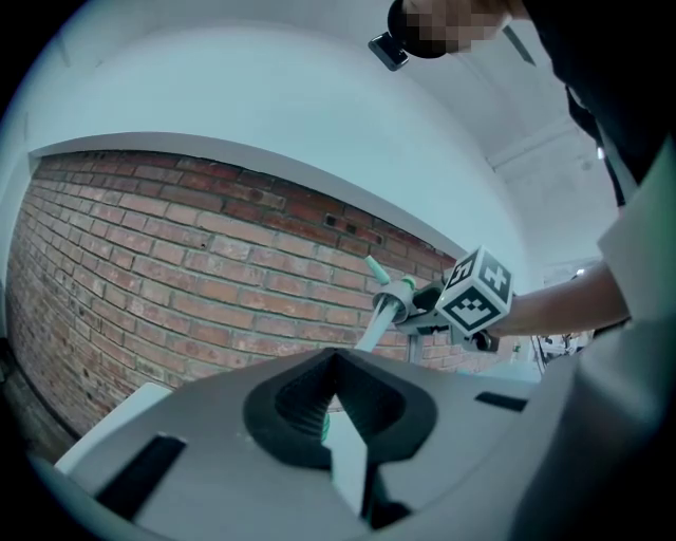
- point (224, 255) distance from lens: 38.0 centimeters
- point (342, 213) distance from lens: 52.6 centimeters
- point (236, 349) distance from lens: 36.2 centimeters
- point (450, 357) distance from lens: 68.9 centimeters
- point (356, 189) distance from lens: 40.5 centimeters
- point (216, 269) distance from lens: 36.8 centimeters
